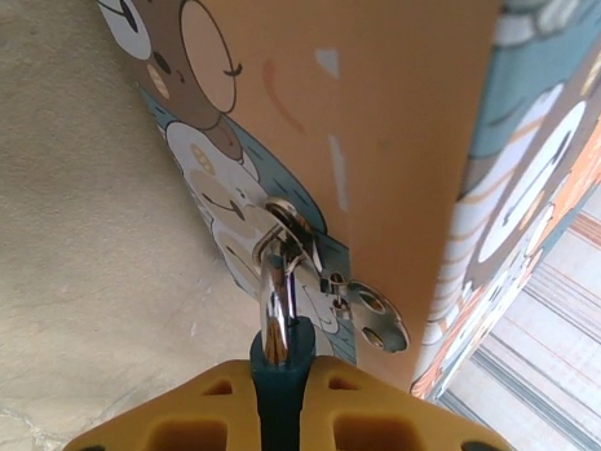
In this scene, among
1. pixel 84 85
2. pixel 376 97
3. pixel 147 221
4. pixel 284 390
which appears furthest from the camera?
pixel 147 221

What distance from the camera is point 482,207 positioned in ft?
0.219

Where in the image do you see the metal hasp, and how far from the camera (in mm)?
(372, 315), 102 mm

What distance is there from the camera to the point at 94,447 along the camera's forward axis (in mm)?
64

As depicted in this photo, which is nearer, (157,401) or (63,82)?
(157,401)

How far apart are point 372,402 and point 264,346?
2.0 cm

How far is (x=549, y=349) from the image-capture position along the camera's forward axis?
0.677m

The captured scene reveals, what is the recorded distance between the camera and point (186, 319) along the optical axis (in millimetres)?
184

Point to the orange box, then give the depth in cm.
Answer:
(383,49), 5.4 cm

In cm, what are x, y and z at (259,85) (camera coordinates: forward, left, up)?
(7.5, 0.6, 2.1)

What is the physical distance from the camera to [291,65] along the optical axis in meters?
0.066

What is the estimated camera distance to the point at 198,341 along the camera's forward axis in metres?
0.201

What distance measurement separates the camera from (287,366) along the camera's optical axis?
0.083 meters

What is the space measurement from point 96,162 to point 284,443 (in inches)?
2.95

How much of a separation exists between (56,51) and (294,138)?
0.170ft

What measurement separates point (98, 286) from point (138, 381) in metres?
0.062

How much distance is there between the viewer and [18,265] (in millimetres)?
116

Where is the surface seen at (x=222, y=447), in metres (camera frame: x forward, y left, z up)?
(0.072, 0.011, -0.031)

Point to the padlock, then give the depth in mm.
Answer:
(282, 390), 81 mm

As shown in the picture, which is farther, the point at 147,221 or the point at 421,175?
the point at 147,221
